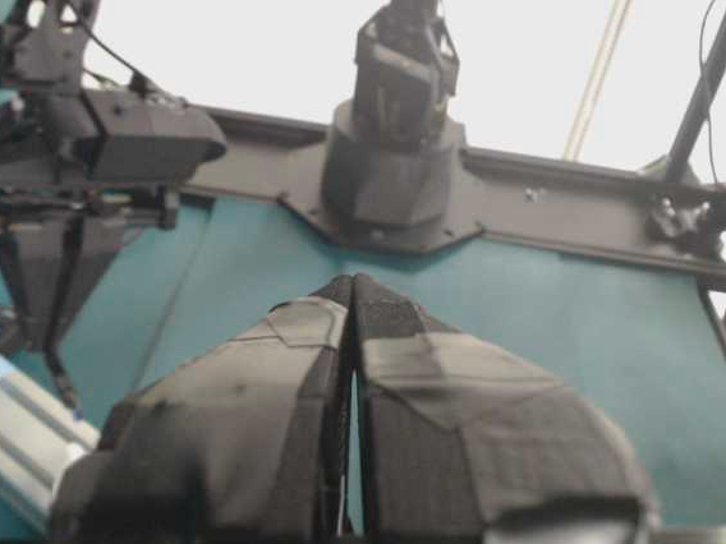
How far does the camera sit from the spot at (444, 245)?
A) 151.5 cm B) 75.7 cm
B
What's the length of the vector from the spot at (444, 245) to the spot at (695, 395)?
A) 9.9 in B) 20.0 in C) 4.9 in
A
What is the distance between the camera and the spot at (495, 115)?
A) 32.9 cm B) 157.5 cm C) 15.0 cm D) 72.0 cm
B
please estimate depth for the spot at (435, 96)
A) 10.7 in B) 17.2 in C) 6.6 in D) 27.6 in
D
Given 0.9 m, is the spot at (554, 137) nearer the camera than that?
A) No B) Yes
A
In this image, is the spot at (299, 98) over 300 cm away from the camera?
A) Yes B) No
B
